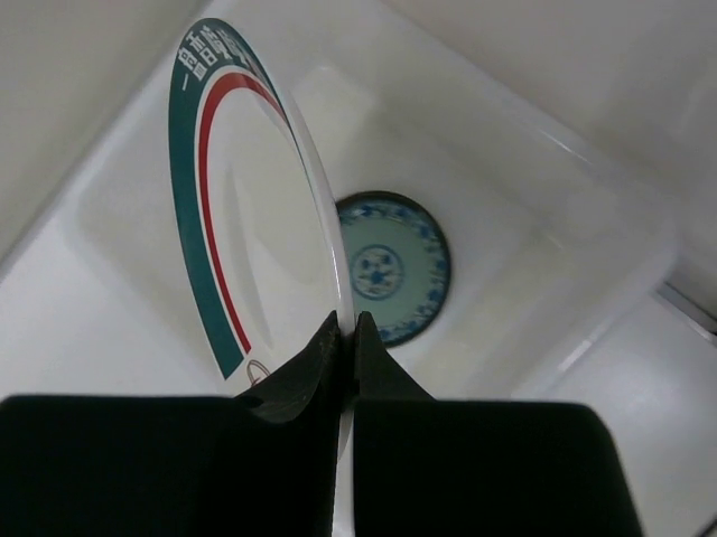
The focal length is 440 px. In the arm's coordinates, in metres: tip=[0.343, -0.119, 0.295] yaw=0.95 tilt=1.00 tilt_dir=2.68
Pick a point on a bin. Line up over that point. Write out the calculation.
Bin: at (583, 189)
Spot straight below the gripper: (435, 315)
Error right in the image ~ 0.113 m
Error up in the image ~ 0.089 m
Image right, in the arm's axes = (cos(yaw), sin(yaw)) = (cos(0.95), sin(0.95)) = (0.582, 0.813)
Image up, in the arm's axes = (-sin(yaw), cos(yaw)) = (-0.813, 0.582)
Move = error right * image right + error up * image up = 0.113 * (0.582, 0.813) + 0.089 * (-0.813, 0.582) = (-0.007, 0.144) m
New position = tip + move = (0.343, -0.119) + (-0.007, 0.144) = (0.336, 0.025) m
Length of the move = sqrt((-0.007)**2 + 0.144**2) = 0.144 m
Lined up before moving (within 0.02 m)? 0.144 >= 0.02, so no
